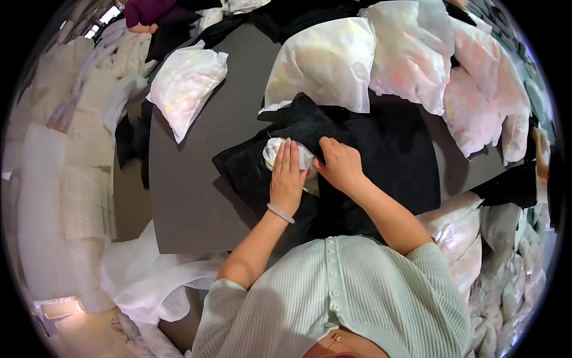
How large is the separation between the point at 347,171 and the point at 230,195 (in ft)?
1.184

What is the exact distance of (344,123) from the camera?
1.641ft

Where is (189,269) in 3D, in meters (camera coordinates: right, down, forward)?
(-0.665, 0.588, 1.084)

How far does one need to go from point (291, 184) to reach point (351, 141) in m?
0.254

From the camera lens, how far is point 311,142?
0.366 m

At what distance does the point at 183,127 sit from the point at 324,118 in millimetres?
513

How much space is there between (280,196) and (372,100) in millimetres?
450

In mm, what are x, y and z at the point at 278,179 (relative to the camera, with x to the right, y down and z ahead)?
(-11, -16, 381)

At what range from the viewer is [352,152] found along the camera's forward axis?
0.332 m

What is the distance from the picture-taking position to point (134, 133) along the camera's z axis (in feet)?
3.931

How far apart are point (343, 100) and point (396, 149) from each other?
0.224 m

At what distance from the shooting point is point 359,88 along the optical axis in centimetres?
38.8

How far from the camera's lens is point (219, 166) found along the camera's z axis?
494mm

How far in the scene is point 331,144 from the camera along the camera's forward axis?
1.114ft

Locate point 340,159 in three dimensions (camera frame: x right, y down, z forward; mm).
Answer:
(105, -50, 324)

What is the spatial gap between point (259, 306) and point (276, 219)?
0.612ft

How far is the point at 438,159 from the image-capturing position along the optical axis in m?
0.444

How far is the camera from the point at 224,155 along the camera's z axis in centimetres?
48.3
